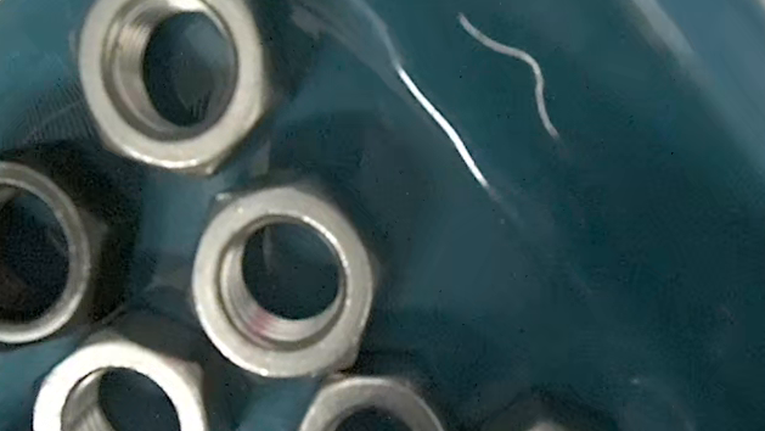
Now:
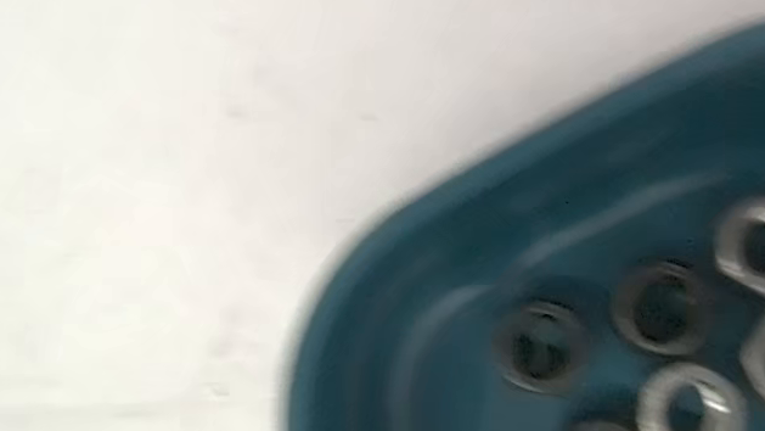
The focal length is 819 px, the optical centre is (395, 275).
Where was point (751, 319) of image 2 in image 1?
[175, 209]
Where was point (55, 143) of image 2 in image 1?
out of view
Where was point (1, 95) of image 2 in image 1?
out of view
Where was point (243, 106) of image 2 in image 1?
out of view
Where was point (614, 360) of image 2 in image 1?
out of view
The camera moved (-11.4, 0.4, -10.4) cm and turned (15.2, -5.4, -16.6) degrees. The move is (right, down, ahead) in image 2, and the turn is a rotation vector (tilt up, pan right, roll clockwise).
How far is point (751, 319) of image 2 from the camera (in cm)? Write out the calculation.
In image 1: (175, 209)
Lens distortion: small
Without the rotation = (175, 209) rotated by (-15.2, 5.4, 16.6) degrees = (251, 376)
Shift in x = 251 - 751 = -500 px
Pixels from centre = 251 - 395 = -144 px
Depth = (focal length · move right - pixels from centre · move ahead) / shift = (819 · (-11.4) - (-144) · (-10.4)) / (-500) = (-9336.6 - 1497.6) / (-500) = -10834.2 / (-500) = 21.7 cm
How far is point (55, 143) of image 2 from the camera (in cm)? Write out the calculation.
In image 1: out of view, so can't triangulate
Depth ≈ 25.9 cm
